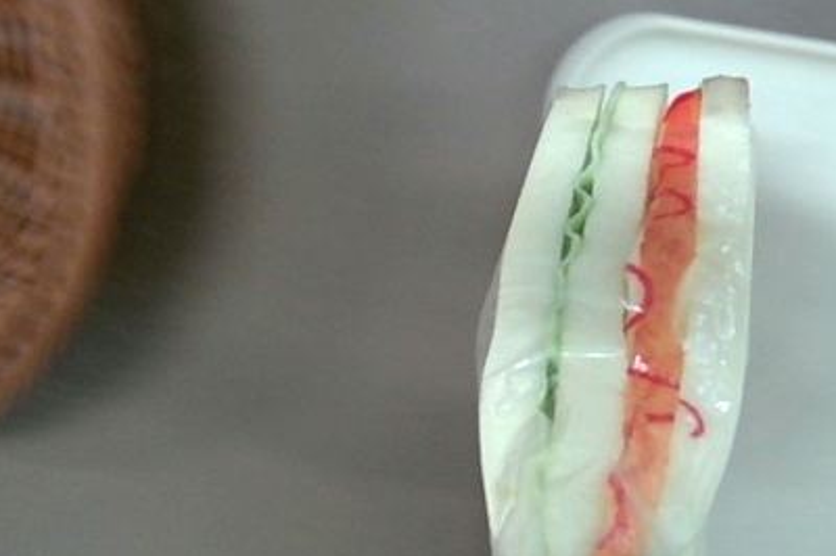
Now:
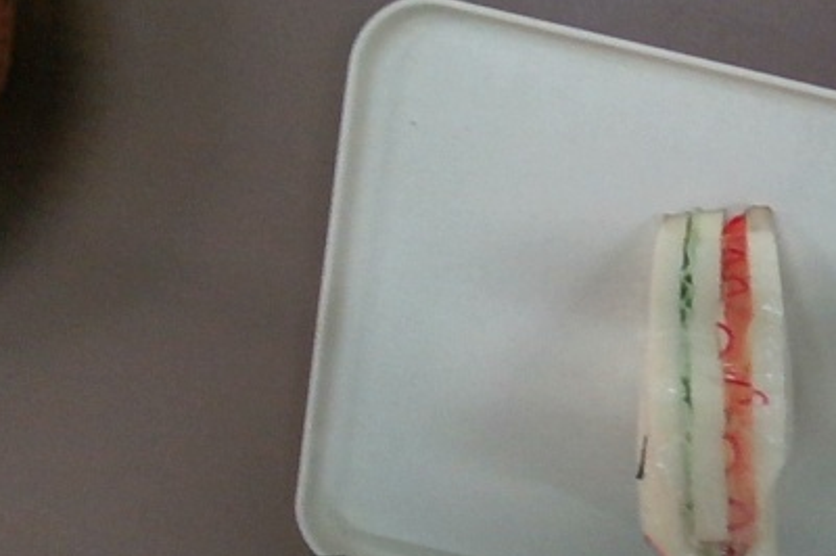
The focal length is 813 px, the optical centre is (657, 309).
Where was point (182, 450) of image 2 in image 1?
out of view
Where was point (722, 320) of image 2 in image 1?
moved
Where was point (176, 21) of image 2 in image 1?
[333, 71]
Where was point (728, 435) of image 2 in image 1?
moved
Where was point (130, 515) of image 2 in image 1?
out of view
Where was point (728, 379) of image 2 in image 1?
moved
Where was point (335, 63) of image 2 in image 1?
[529, 107]
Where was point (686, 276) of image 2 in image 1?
moved
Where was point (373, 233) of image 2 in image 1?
hidden
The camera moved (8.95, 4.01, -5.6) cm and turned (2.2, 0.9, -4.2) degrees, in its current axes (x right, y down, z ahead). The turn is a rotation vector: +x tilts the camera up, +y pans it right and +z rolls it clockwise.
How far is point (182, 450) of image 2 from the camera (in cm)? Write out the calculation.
In image 1: out of view, so can't triangulate
Depth ≈ 38.2 cm
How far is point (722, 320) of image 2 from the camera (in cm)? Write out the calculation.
In image 1: it moved, so can't triangulate
Depth ≈ 30.9 cm
